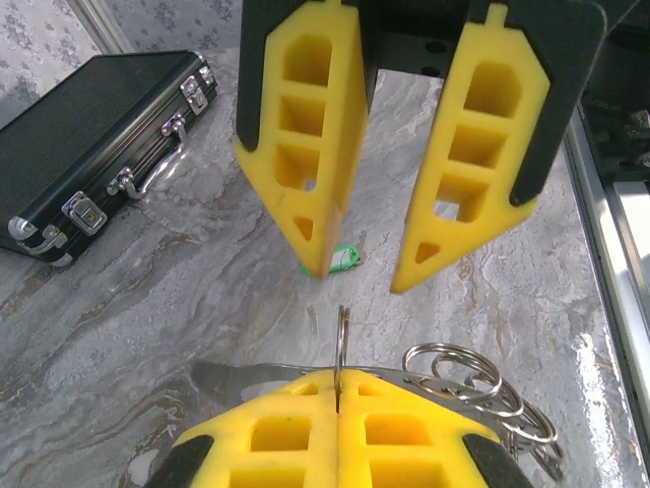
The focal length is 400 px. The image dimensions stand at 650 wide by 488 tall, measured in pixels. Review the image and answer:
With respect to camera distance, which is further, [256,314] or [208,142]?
[208,142]

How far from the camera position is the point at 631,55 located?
0.31 metres

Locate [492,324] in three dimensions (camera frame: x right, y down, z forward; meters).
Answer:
(0.109, 0.054, 0.267)

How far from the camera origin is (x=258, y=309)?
1.036 ft

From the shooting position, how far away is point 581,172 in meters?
0.33

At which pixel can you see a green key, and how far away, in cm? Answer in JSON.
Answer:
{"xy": [345, 257], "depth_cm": 32.2}

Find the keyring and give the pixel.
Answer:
[343, 330]

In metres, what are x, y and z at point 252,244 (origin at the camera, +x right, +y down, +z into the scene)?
(-0.070, 0.000, 0.361)

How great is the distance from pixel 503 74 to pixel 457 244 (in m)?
0.04

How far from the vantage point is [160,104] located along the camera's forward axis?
44.5cm

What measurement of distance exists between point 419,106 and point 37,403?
443mm

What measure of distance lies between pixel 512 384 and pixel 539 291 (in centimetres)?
7.1

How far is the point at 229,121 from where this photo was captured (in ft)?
1.63

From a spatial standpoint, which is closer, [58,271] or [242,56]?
[242,56]

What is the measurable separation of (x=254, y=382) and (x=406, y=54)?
0.761 ft

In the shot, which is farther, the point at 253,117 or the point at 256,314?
the point at 256,314

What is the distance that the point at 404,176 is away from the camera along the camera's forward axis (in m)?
0.37

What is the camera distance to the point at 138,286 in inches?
14.15

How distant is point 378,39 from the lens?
0.397 ft
